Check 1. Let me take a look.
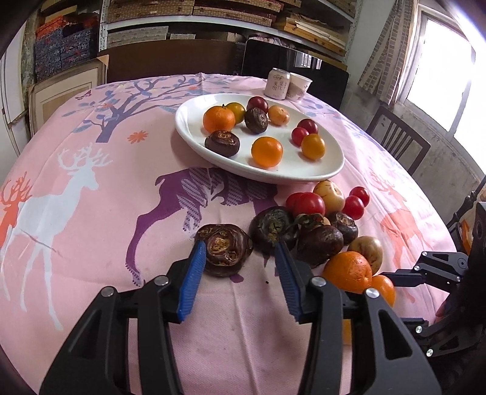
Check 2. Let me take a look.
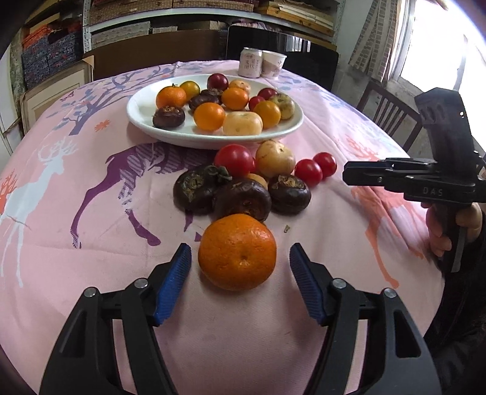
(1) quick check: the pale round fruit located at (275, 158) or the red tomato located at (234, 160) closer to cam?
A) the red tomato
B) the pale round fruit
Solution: A
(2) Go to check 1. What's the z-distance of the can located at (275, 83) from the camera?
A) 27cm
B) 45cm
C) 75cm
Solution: B
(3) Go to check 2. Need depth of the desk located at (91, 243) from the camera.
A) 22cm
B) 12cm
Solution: B
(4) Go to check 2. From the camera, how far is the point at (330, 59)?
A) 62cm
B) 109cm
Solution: B
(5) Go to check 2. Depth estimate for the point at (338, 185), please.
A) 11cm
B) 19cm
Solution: B
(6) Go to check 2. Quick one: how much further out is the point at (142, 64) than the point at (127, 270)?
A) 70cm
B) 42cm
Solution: A
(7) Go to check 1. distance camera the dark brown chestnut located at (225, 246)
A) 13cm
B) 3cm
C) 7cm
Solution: A
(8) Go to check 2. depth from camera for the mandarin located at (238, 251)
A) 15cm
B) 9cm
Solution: B
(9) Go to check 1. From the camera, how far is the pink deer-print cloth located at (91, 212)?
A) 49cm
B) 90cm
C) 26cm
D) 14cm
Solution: D
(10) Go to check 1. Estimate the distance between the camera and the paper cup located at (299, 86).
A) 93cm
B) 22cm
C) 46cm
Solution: C
